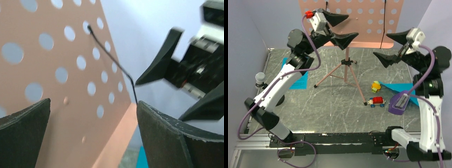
What lateral offset do the fingertips have to make up to be aligned with the stand located at <52, 57> (cm)?
5.0 cm left, more or less.
remaining end effector advance to the stand located at <52, 57> (cm)?
Around 5.9 cm to go.
